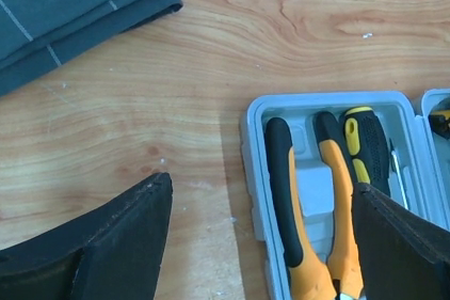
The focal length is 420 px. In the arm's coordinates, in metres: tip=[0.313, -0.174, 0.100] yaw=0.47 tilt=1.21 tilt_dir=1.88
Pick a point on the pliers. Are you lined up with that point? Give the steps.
Pliers: at (331, 288)
Spot straight below the gripper: (197, 214)
Offset right in the image ≈ 0.070 m
Offset up in the image ≈ -0.037 m
Image right, in the arm's axes = (cos(yaw), sin(yaw)) = (cos(0.47), sin(0.47)) = (0.892, 0.453)
Image up, in the arm's axes = (-sin(yaw), cos(yaw)) = (-0.453, 0.892)
Move = offset right · image right + offset up · image up = 0.070 · (0.892, 0.453) + (-0.037) · (-0.453, 0.892) = (0.079, -0.001) m
New position = tip + move = (0.313, -0.174) + (0.079, -0.001) = (0.392, -0.175) m
Distance to move = √(0.079² + (-0.001)²) = 0.079 m
Lined up (within 0.02 m)? 0.079 ≥ 0.02, so no
